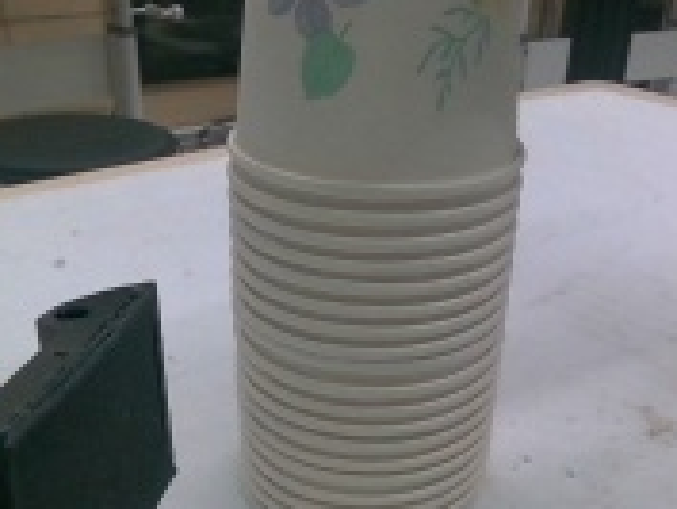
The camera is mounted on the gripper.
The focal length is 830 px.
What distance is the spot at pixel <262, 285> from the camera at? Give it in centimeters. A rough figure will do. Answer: 20 cm
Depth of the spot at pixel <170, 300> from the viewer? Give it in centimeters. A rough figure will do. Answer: 35 cm
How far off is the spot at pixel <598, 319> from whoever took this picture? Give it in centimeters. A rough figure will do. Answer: 33 cm
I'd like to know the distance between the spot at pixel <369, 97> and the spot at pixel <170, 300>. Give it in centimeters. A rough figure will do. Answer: 20 cm
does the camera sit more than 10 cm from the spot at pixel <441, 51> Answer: yes
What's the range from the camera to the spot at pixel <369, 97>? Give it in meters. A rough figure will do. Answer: 0.17 m
